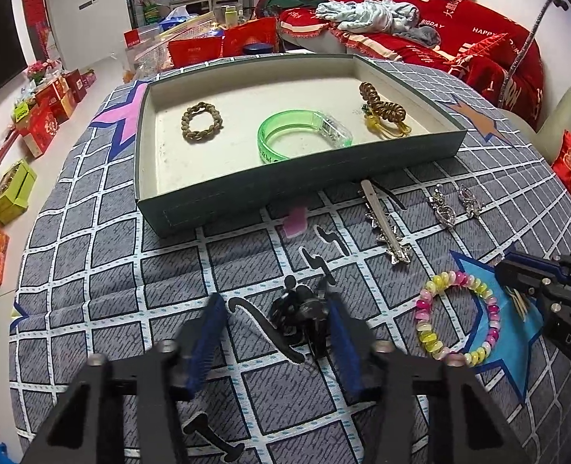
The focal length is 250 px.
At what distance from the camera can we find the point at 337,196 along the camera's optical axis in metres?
0.17

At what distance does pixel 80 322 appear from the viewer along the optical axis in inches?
4.28

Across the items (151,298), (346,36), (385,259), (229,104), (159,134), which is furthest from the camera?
(346,36)

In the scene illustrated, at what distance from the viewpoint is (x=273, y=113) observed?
0.23m

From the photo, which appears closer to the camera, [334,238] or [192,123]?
[334,238]

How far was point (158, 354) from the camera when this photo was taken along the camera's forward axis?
0.223 ft

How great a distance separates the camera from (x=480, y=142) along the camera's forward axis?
9.62 inches

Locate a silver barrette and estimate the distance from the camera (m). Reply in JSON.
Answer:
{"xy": [384, 224], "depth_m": 0.150}

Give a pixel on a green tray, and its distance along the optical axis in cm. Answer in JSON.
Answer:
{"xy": [353, 166], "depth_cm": 16.4}

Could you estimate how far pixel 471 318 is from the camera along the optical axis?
0.12m

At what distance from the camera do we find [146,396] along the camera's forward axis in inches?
1.99

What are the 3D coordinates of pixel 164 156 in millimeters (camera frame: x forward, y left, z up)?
(192, 105, 66)

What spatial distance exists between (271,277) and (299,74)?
0.919 feet

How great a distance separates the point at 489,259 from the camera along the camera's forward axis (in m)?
0.14

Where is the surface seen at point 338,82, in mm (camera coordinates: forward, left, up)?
(288, -73, 201)

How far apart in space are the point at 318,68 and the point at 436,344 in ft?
1.11

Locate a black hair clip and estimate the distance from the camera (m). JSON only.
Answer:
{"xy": [305, 317], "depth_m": 0.108}

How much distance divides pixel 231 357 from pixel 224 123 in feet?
0.65

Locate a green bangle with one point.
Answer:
(301, 135)

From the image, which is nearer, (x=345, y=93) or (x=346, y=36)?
(x=345, y=93)

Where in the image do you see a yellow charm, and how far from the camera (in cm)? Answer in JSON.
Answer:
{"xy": [373, 123], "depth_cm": 21.2}

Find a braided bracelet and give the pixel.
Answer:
(202, 121)

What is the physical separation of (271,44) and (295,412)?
82.0 cm
